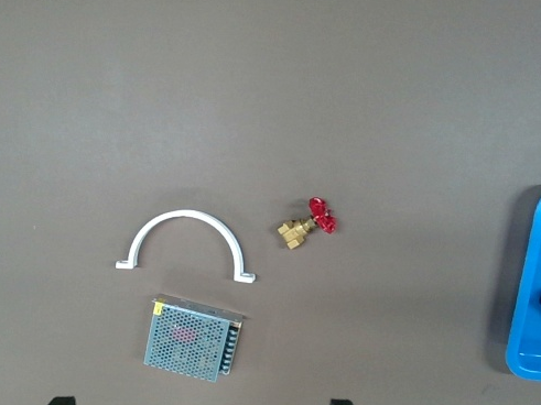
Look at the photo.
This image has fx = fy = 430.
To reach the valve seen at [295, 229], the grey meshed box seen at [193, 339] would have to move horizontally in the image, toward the right.
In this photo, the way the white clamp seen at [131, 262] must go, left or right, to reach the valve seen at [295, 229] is right.
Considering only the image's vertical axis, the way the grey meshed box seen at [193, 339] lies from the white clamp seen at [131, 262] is down.
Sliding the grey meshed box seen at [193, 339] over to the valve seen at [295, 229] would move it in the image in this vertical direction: up.
